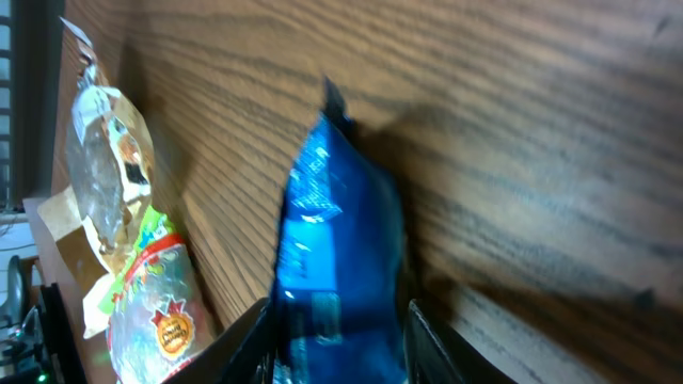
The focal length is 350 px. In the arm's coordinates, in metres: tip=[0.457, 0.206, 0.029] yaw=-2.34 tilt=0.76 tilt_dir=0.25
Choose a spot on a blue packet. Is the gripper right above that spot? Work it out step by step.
Blue packet: at (339, 254)
Spot straight below the gripper: (337, 317)
Offset right in the picture ≈ 0.006 m
Offset up in the picture ≈ 0.020 m
Picture right, in the arm's axes = (cos(yaw), sin(yaw)) = (cos(-2.34), sin(-2.34)) = (-0.696, -0.718)
Picture up, in the arm's axes = (-sin(yaw), cos(yaw)) = (0.718, -0.696)
Move = offset right × picture right + offset up × picture up = 0.006 × (-0.696, -0.718) + 0.020 × (0.718, -0.696) = (0.010, -0.018) m
Target = tip + move = (0.457, 0.206) + (0.010, -0.018) = (0.467, 0.188) m
Length of the move = √(0.010² + (-0.018)²) = 0.021 m
Lined up (within 0.02 m)? 0.021 ≥ 0.02, so no
